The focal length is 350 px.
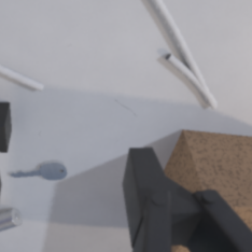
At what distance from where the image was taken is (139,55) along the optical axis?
229 mm

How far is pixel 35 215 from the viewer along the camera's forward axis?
0.34m

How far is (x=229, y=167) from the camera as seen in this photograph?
25.6cm

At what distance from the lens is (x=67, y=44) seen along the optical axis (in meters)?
0.22

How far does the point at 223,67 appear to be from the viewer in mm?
244

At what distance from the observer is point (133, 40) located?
221mm

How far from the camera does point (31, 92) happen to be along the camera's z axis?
23.8 centimetres

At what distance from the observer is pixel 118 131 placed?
0.27 m
